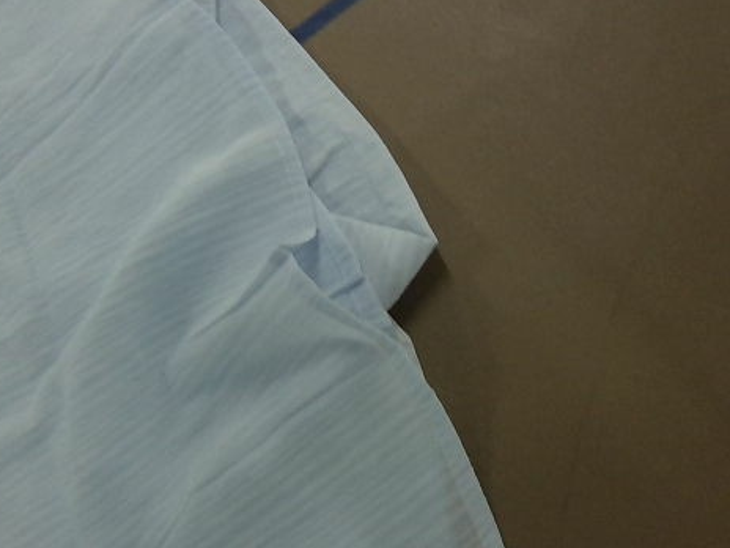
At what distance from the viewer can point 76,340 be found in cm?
33.3

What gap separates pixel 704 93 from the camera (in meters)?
0.272

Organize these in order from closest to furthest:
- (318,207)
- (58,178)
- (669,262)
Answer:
(669,262) → (318,207) → (58,178)

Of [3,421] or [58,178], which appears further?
[58,178]

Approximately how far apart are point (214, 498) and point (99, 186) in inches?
6.44

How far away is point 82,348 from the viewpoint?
13.03 inches

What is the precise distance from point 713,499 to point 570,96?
15.3 centimetres

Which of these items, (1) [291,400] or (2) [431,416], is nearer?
(2) [431,416]

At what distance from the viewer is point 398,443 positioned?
0.277m

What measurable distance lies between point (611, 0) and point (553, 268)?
0.363 feet

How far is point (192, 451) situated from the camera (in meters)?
0.305

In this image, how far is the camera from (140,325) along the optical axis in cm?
32.7

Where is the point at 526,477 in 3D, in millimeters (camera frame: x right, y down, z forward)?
(57, 72, 260)

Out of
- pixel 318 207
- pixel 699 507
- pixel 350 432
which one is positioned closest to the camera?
pixel 699 507

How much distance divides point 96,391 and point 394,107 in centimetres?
18.2

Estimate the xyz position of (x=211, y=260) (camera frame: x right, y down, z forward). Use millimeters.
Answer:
(-69, -6, 324)

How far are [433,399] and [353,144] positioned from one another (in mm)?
114

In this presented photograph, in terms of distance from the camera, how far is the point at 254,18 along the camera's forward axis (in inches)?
13.65

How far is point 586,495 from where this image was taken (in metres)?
0.253

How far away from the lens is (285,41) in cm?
33.7

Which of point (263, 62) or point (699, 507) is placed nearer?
point (699, 507)

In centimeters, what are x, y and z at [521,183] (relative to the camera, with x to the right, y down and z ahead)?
(6.1, -3.5, 28.6)

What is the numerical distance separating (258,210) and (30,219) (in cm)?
13.1
